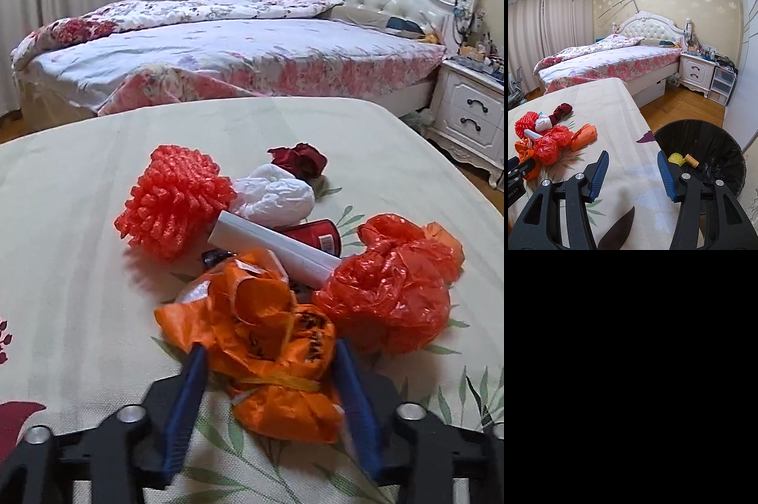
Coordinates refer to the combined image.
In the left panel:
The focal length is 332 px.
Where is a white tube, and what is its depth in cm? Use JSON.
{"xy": [277, 245], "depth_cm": 14.2}
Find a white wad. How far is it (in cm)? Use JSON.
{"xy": [277, 193], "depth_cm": 15.9}
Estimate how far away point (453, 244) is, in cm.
18.2
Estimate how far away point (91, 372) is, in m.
0.129
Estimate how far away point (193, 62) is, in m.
0.521
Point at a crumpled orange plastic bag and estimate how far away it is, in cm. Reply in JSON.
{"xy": [266, 332], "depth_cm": 11.0}
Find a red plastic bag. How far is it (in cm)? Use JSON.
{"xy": [390, 282], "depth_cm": 12.0}
